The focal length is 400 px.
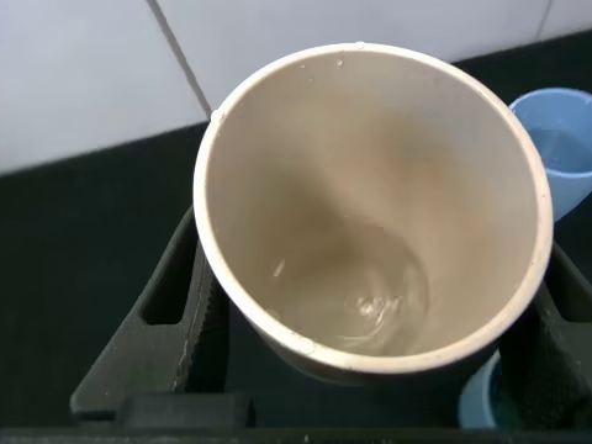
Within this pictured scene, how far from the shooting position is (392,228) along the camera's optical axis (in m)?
0.138

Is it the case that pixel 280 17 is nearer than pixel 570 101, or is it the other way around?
pixel 570 101

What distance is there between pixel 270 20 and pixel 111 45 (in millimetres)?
145

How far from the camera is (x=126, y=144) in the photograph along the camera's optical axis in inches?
18.37

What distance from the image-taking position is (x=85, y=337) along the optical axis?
366mm

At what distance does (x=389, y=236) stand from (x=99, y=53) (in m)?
0.350

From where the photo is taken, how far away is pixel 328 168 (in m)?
0.126

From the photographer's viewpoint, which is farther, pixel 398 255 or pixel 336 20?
pixel 336 20

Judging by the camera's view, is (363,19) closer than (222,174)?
No

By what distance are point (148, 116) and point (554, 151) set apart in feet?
1.269

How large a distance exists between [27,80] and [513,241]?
0.443 metres

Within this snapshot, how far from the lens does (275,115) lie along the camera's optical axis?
0.338 ft

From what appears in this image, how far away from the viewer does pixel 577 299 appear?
0.081 meters

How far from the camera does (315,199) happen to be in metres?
0.135

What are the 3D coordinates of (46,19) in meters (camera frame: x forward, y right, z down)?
(0.338, -0.207, -0.169)

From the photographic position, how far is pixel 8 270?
42.9 cm

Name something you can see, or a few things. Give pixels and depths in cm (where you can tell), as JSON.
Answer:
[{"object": "cup", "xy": [299, 160], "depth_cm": 11.9}, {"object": "little water", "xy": [380, 302]}]

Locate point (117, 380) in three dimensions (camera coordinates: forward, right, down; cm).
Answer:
(6.9, -3.0, 2.7)
